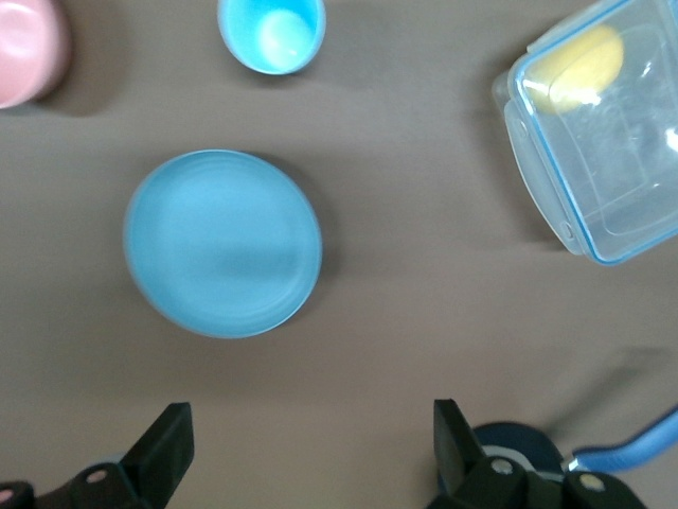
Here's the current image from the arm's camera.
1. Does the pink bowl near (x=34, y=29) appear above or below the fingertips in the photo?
Above.
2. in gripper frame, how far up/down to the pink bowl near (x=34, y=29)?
24.0 centimeters up.
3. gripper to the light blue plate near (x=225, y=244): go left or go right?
left
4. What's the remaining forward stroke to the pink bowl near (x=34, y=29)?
Approximately 23.7 centimeters.
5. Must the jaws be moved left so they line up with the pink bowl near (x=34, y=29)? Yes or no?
yes
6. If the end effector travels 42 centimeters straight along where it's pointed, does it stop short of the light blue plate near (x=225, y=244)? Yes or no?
no
